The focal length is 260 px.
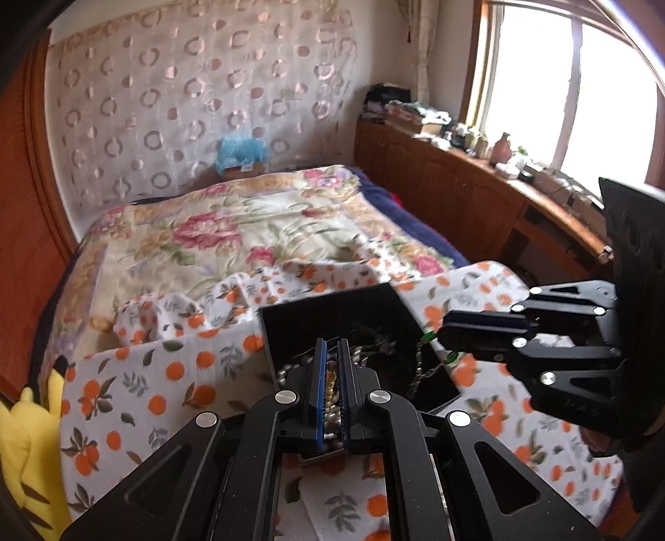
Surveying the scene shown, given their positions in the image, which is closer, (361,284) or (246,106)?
(361,284)

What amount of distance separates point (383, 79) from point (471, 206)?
138.7 centimetres

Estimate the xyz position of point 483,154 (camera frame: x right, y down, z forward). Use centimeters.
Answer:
(95.2, -80.8, 124.6)

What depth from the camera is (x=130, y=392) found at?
179mm

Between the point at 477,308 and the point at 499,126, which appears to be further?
the point at 499,126

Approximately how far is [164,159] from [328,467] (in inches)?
77.33

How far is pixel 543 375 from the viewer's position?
7.9 cm

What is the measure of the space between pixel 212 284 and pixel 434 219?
4.474 ft

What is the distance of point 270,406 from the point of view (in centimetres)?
7.5

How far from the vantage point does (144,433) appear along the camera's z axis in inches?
6.12

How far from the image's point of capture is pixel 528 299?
134 millimetres

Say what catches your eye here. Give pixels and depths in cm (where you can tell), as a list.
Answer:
- yellow plush toy (29, 436)
- black open box (332, 308): 22.9 cm
- pearl necklace (331, 387)

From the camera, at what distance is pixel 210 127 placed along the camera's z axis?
1405mm

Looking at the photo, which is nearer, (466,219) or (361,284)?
(361,284)

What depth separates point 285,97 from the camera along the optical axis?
1.474m

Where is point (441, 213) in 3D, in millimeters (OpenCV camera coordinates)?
(674, -432, 1439)

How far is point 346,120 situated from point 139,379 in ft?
7.099

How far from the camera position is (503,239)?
43.35 inches
